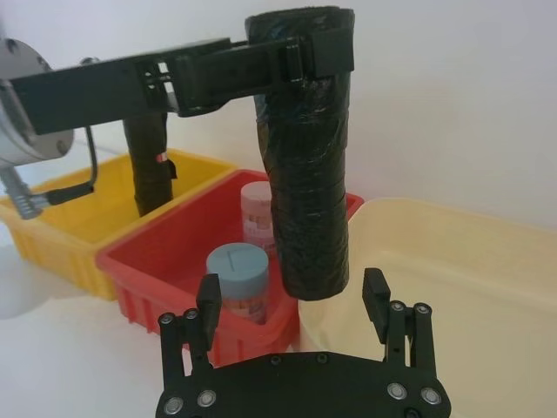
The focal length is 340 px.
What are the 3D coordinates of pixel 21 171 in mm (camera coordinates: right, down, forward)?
(-457, -67, 598)

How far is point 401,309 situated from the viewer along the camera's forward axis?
148 millimetres

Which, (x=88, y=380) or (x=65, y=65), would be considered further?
(x=65, y=65)

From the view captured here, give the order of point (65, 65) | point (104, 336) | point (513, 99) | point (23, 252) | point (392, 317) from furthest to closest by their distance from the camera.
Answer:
1. point (65, 65)
2. point (23, 252)
3. point (513, 99)
4. point (104, 336)
5. point (392, 317)

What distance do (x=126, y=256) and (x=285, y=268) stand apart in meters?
0.182

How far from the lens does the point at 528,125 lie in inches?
13.83

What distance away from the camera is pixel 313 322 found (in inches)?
11.72

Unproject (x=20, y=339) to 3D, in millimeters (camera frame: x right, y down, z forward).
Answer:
(-230, 115, 300)

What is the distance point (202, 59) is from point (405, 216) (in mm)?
325

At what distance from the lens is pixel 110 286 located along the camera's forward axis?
0.325 meters

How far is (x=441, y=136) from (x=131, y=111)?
0.356 m

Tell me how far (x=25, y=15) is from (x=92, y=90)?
28.23 inches

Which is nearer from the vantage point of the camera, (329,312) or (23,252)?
(329,312)

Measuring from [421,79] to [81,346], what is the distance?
1.419ft

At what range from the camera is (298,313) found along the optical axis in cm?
25.8

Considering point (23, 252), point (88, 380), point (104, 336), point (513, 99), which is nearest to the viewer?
point (88, 380)

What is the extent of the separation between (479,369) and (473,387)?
21 millimetres

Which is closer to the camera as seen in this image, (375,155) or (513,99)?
(513,99)

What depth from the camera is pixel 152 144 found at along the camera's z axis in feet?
1.368

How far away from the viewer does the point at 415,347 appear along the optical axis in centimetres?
13.3

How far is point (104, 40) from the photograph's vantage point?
22.79 inches

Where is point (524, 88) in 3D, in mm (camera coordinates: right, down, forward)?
(245, -121, 339)

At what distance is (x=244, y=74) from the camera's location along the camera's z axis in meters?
0.135
